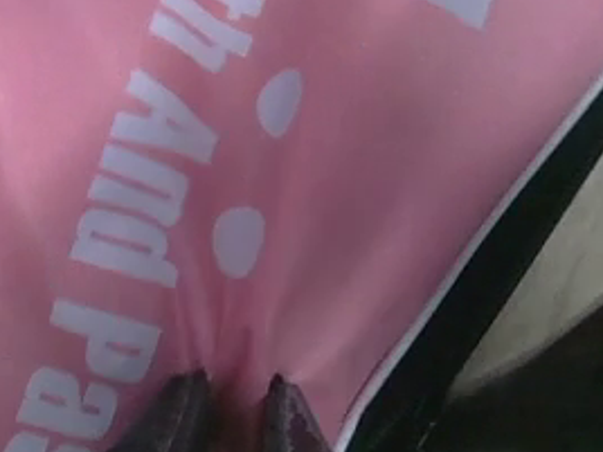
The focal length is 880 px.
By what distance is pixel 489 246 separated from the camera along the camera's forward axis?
179mm

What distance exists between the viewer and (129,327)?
14.3 centimetres

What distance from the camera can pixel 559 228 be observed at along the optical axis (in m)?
0.20

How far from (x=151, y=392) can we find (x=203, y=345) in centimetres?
1.2

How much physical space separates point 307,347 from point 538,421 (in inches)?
1.59

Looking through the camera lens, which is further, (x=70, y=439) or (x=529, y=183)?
(x=529, y=183)

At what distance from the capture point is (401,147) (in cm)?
16.3

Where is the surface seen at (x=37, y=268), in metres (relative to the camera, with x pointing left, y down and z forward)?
(0.042, 0.007, 0.137)

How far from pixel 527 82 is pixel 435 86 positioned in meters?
0.02

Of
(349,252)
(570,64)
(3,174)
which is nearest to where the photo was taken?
(3,174)

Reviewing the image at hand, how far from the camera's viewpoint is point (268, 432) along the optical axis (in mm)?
119

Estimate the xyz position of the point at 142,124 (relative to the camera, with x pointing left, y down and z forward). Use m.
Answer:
(0.026, -0.016, 0.143)

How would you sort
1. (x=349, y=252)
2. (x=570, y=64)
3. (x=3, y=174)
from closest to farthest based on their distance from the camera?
(x=3, y=174), (x=349, y=252), (x=570, y=64)

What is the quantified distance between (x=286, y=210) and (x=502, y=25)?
0.06m

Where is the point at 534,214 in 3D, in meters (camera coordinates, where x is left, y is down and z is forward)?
(-0.050, -0.002, 0.190)

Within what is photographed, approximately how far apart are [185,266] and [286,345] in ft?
0.07

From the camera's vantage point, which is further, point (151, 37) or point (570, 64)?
point (570, 64)

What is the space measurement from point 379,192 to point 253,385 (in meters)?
0.04

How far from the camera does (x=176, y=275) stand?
0.15m

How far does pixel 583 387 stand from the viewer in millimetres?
131

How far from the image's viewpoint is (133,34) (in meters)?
0.14

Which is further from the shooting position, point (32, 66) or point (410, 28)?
point (410, 28)

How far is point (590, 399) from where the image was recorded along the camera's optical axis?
0.422 ft
